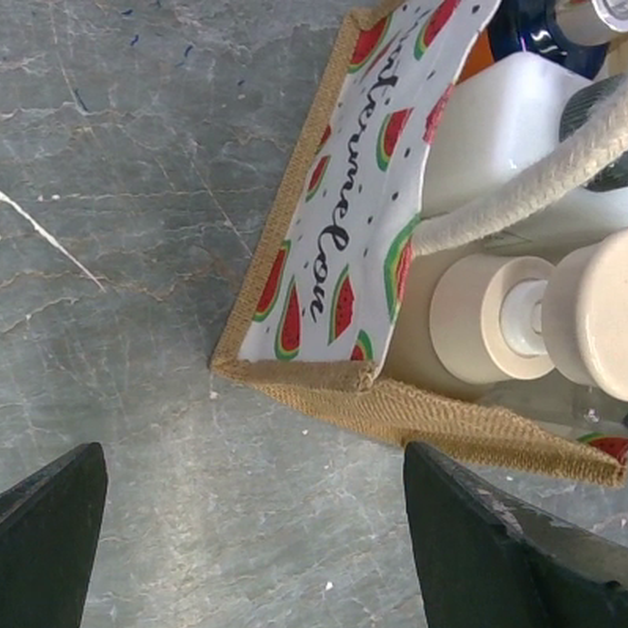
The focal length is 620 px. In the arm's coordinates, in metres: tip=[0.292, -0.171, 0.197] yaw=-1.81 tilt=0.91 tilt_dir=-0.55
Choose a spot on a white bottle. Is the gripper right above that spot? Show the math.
White bottle: pixel (501, 118)
Spot straight below the gripper: (124, 405)
Offset right in the picture: about 0.096 m
Offset up in the picture: about 0.103 m
Picture right, in the arm's axes = (cos(yaw), sin(yaw)) = (cos(-1.81), sin(-1.81)) = (-0.237, -0.972)
Picture up, in the arm's axes = (-sin(yaw), cos(yaw)) = (0.972, -0.237)
Move = offset right * picture right + offset up * picture up = 0.096 * (-0.237, -0.972) + 0.103 * (0.972, -0.237) = (0.077, -0.118) m
Target = tip + move = (0.292, -0.171) + (0.077, -0.118) = (0.369, -0.289) m
Distance to move = sqrt(0.077^2 + (-0.118)^2) = 0.141 m
Lined up (within 0.02 m)? 0.141 >= 0.02, so no
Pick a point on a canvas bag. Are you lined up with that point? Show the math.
Canvas bag: pixel (306, 337)
Spot straight below the gripper: (124, 405)
Offset right in the picture: about 0.066 m
Offset up in the picture: about 0.033 m
Picture right, in the arm's axes = (cos(yaw), sin(yaw)) = (cos(-1.81), sin(-1.81)) = (-0.237, -0.972)
Picture up, in the arm's axes = (-sin(yaw), cos(yaw)) = (0.972, -0.237)
Move = offset right * picture right + offset up * picture up = 0.066 * (-0.237, -0.972) + 0.033 * (0.972, -0.237) = (0.016, -0.072) m
Target = tip + move = (0.292, -0.171) + (0.016, -0.072) = (0.308, -0.243) m
Distance to move = sqrt(0.016^2 + (-0.072)^2) = 0.074 m
Lined up (within 0.02 m)? 0.074 >= 0.02, so no
